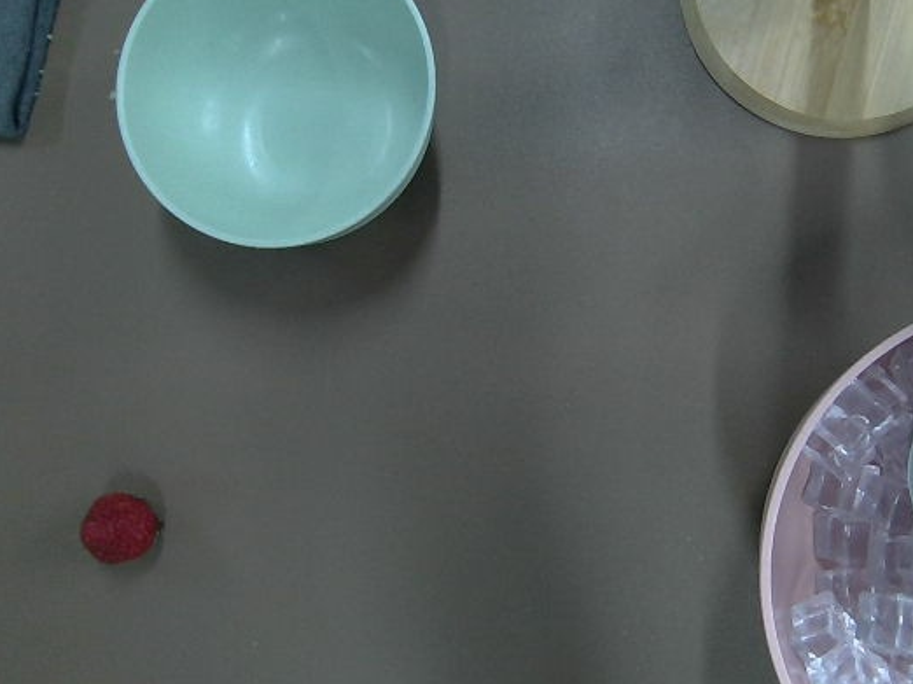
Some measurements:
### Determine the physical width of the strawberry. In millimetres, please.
31

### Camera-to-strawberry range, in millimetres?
361

